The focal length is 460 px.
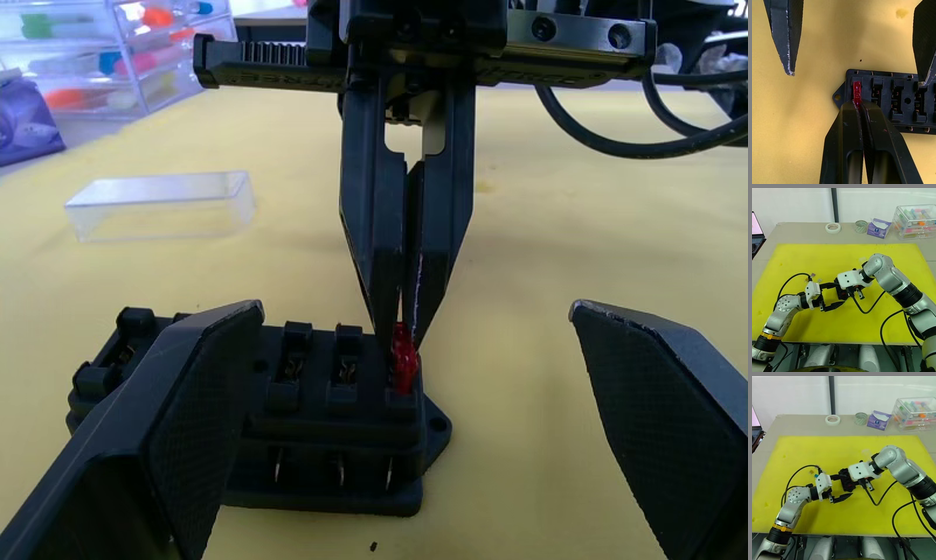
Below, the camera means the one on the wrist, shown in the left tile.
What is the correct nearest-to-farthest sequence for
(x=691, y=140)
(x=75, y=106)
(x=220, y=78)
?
(x=220, y=78) → (x=691, y=140) → (x=75, y=106)

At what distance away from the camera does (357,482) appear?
12.2 centimetres

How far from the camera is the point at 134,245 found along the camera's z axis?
24.6cm

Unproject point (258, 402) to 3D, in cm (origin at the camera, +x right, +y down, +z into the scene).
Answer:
(-2.9, 3.3, 11.9)

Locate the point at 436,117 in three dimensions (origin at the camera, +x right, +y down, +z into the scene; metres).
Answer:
(0.018, -0.043, 0.127)

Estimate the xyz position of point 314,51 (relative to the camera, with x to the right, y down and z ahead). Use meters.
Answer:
(-0.015, -0.060, 0.125)

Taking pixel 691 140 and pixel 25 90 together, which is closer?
pixel 691 140

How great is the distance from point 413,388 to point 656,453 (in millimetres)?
59

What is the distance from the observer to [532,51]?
117mm

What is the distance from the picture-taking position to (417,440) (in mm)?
115

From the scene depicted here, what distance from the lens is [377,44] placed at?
112 millimetres

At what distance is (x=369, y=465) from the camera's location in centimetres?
12.1

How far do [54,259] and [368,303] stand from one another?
207 mm

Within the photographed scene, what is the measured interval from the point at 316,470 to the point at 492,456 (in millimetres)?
50

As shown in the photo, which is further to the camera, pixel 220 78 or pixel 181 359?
pixel 220 78

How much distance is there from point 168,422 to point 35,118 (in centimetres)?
48.6

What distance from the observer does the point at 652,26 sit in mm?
118

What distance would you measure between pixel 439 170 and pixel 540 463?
0.086 metres

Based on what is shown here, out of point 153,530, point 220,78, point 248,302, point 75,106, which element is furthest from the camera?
point 75,106

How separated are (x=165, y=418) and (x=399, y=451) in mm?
69

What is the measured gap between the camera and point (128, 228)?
10.33 inches

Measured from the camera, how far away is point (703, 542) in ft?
0.202

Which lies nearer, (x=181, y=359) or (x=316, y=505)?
(x=181, y=359)
